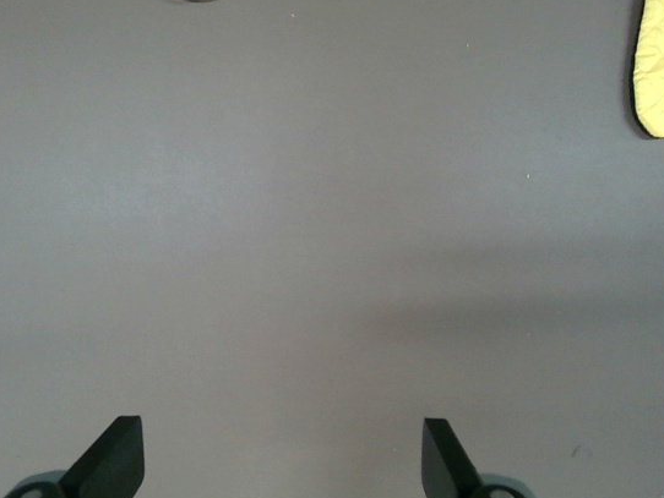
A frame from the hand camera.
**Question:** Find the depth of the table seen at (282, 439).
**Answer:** 63.1 centimeters.

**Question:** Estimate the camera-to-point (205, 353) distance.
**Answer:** 61.9 centimeters.

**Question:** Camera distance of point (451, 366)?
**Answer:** 63.1 centimeters.

